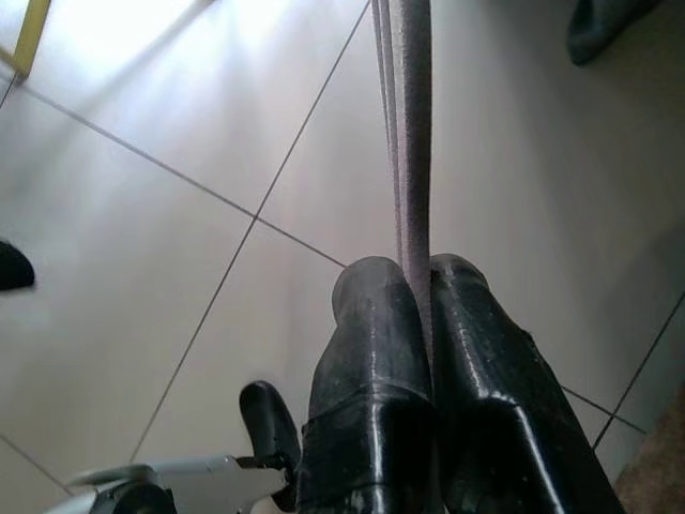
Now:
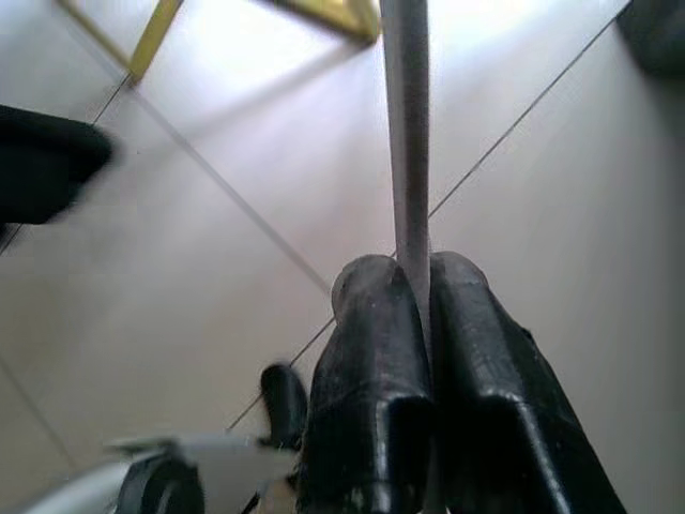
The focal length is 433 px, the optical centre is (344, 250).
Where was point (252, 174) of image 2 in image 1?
[145, 128]
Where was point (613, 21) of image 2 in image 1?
out of view
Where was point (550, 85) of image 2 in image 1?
out of view
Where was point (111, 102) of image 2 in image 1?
[5, 101]
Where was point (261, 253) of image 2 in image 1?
[167, 195]
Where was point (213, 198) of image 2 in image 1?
[115, 160]
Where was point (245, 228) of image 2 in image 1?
[149, 178]
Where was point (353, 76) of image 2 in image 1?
[217, 21]
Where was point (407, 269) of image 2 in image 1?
on the gripper
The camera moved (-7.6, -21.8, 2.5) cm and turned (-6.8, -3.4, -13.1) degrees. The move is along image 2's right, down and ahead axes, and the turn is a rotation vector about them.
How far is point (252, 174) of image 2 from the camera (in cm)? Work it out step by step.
Match in image 1: (145, 128)
Lens distortion: small
Without the rotation = (145, 128) rotated by (6.8, 3.4, 13.1) degrees = (206, 34)
Parallax in y = 34 − 174 = -140 px
Pixels from centre = 34 − 250 = -216 px
Depth = (focal length × move down − pixels from centre × move ahead) / parallax = (433 × (-21.8) − (-216) × 2.5) / (-140) = (-9439.4 − (-540)) / (-140) = -8899.4 / (-140) = 63.6 cm
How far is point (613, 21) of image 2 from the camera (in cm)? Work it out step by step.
Match in image 1: out of view, so can't triangulate
Depth by eye ≈ 57.7 cm
